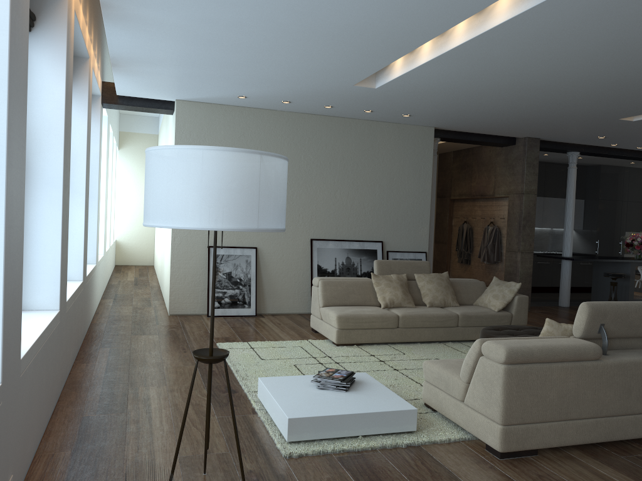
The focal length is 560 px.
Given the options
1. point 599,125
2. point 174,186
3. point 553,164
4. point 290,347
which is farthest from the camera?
point 553,164

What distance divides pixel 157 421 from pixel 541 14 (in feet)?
13.1

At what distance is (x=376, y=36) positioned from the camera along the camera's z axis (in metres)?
4.69

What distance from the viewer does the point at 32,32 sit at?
3949 millimetres

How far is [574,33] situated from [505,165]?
18.8 ft

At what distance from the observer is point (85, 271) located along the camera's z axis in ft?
19.9

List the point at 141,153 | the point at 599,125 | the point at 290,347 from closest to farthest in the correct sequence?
the point at 290,347, the point at 599,125, the point at 141,153

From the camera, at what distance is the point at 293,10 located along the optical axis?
4.20 m

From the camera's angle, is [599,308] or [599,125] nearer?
[599,308]

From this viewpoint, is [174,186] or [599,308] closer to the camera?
[174,186]

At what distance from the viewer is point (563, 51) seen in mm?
4865

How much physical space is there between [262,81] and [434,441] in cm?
444

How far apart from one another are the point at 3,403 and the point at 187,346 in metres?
3.63

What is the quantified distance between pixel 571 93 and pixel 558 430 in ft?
13.9

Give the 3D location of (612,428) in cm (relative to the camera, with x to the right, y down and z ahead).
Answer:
(192, 124, 366)

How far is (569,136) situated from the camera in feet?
30.3

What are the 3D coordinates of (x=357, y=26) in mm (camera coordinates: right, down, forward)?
(291, -1726, 4482)

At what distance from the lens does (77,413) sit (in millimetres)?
3877

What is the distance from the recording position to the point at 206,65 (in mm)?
5846

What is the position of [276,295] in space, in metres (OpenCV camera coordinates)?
(-0.65, 0.82, 8.24)

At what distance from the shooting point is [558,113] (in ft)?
24.4

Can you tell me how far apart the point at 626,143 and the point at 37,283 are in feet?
31.1

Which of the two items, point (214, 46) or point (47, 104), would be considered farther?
point (214, 46)
